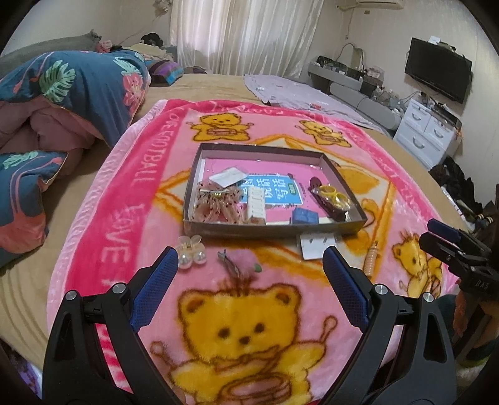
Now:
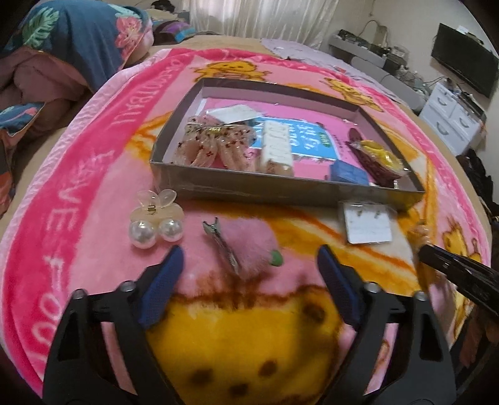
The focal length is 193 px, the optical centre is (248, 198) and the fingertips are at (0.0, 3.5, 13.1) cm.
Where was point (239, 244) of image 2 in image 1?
[239, 262]
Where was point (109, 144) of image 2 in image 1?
[137, 199]
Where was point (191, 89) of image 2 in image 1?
[195, 156]
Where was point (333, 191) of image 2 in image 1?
[292, 229]
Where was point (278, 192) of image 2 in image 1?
[258, 233]
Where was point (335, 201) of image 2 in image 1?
[295, 234]
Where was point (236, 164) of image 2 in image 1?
[232, 217]
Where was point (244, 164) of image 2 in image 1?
[237, 216]
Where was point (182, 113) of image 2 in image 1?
[192, 179]
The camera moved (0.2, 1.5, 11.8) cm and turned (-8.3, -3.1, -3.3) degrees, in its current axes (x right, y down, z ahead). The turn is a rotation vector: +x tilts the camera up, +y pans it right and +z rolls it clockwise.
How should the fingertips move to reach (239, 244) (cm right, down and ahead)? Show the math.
Same point in image 1: (239, 262)
Lens distortion: too large to triangulate
Estimated depth ~ 10.8 cm
Right of the camera = (x - centre x) * depth / focal length = (239 - 248) * 10.8 / 193 = -0.5 cm
Down from the camera = (y - centre y) * depth / focal length = (244 - 198) * 10.8 / 193 = 2.6 cm
Offset = (right, down, depth) - fingertips = (-0.5, 2.6, 10.8) - (0.0, 3.5, 13.1) = (-0.5, -0.9, -2.3) cm
Between the fingers? maybe
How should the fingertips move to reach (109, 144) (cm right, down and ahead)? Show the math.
Same point in image 1: (137, 199)
Lens distortion: too large to triangulate
Estimated depth ~ 19.8 cm
Right of the camera ~ -18.5 cm
Down from the camera ~ -7.1 cm
Offset = (right, down, depth) - fingertips = (-18.5, -7.1, 19.8) - (0.0, 3.5, 13.1) = (-18.5, -10.6, 6.7) cm
Between the fingers? no
